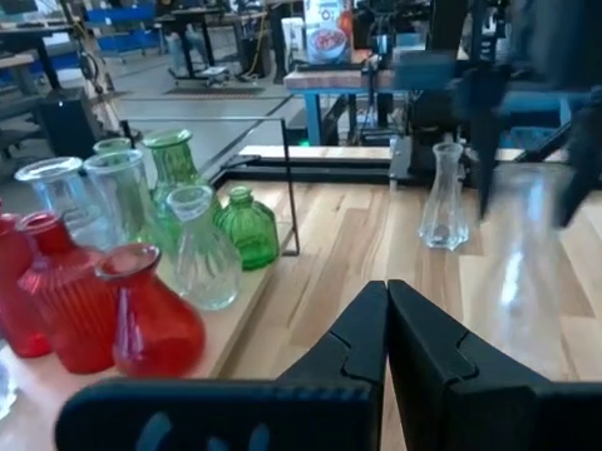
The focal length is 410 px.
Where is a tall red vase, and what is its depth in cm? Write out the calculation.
Location: (72, 298)
Endpoints: (42, 212), (93, 370)
Size in pixels = sqrt((93 - 42)^2 + (370 - 212)^2) = 166 px
True size: about 12.9 cm
Depth = focal length * true size / size in pixels = 410 * 12.9 / 166 = 31.9 cm
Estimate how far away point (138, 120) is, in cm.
415.5
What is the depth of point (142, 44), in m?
5.187
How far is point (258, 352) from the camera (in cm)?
39.5
